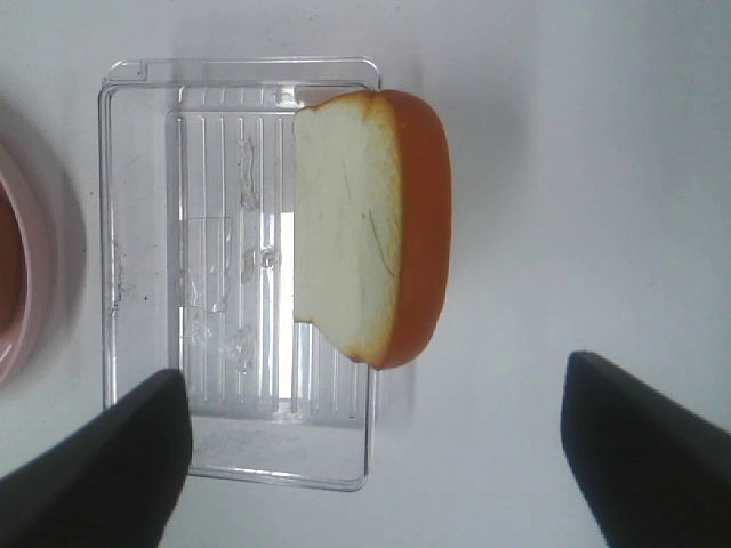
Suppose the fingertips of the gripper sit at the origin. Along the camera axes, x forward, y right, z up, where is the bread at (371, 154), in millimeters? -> (80, 2, 66)
